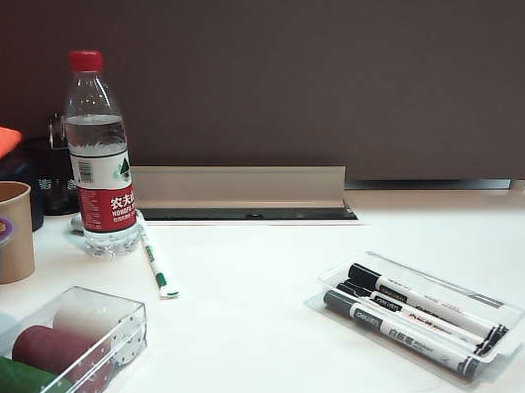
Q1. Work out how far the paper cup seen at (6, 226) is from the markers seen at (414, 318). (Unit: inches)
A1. Somewhere around 13.5in.

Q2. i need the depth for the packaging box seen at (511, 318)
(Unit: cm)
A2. Roughly 38.1cm.

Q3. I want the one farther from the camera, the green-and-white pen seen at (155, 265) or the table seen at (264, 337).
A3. Farther: the green-and-white pen

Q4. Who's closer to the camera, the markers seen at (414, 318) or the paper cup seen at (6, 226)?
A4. The closer one is the paper cup.

